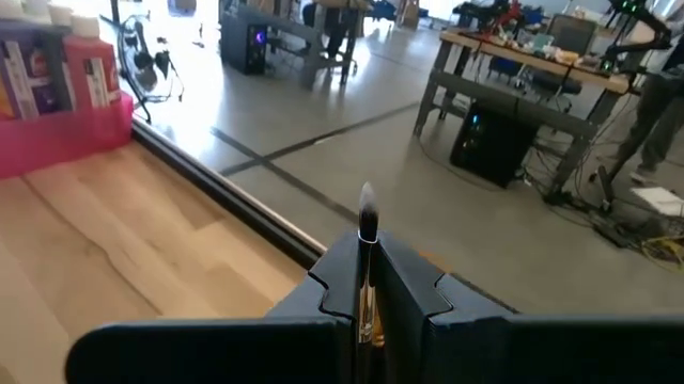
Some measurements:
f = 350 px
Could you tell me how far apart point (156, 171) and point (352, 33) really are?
Around 10.9 feet.
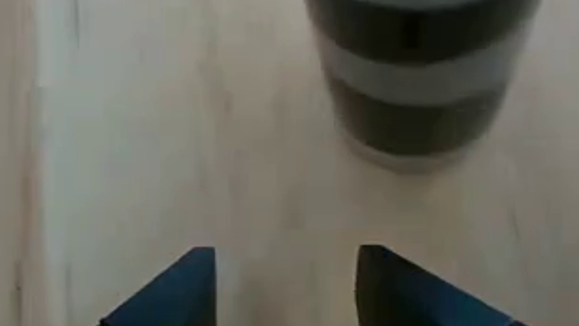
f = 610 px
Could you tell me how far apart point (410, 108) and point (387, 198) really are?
Around 0.1 feet.
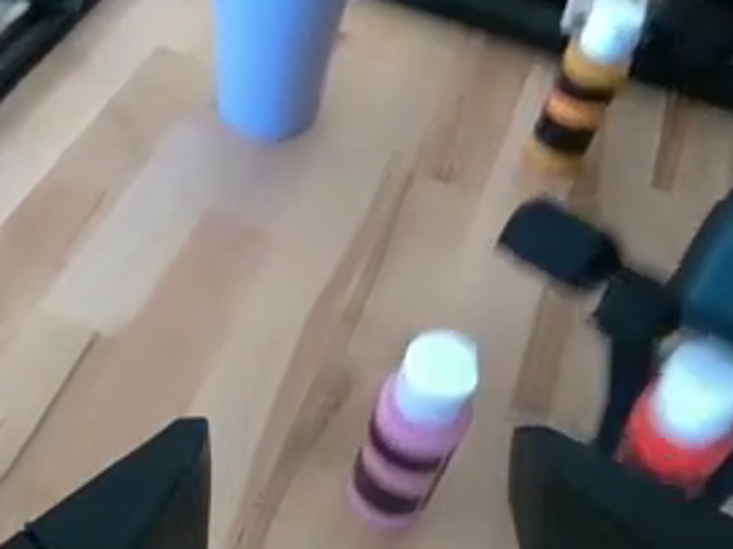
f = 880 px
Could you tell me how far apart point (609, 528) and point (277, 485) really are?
Around 1.0 feet.
